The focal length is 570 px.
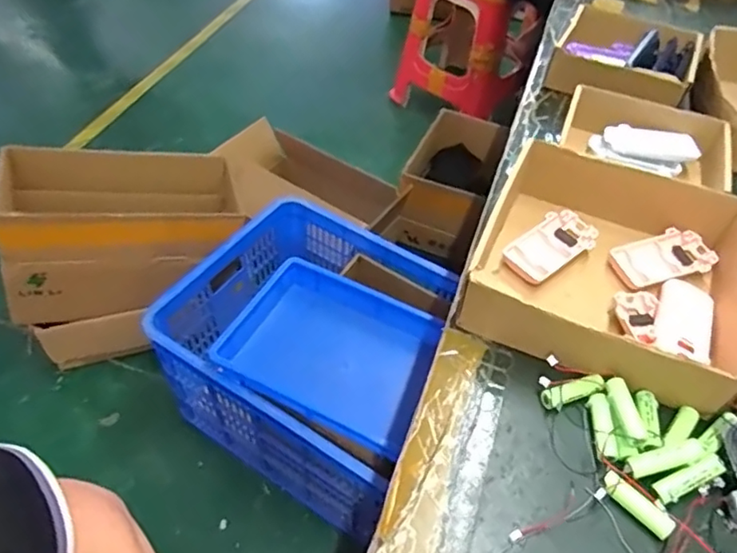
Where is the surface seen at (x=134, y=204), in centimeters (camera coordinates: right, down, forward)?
(-46.8, -14.5, 115.2)

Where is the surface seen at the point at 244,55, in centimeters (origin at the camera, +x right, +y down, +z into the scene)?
(-42.4, -75.8, 196.9)

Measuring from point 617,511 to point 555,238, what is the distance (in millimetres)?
246

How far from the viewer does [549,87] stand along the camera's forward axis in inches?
28.16

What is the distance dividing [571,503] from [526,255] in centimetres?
21.8

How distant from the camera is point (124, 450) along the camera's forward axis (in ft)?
3.569

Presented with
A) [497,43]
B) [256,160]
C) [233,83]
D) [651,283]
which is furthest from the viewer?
[233,83]

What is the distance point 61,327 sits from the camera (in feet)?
3.520

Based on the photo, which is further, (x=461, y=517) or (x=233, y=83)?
(x=233, y=83)

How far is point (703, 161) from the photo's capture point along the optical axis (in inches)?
24.43

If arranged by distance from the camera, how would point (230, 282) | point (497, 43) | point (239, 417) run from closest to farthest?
point (239, 417), point (230, 282), point (497, 43)

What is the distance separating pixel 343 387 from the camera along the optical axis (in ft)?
2.901

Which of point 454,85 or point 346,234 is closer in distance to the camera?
point 346,234

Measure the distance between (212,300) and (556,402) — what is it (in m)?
0.766

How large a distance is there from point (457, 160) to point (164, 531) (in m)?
1.036

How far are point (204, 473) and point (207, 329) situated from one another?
26.4 centimetres

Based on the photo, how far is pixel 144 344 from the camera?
116.5cm

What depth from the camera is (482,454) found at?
0.413 meters

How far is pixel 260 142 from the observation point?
1318 millimetres

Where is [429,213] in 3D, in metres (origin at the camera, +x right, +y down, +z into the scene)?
(0.141, -0.144, 1.312)

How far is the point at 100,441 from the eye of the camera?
3.603 feet

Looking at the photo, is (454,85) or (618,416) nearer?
(618,416)

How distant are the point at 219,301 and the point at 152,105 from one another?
93.9 centimetres
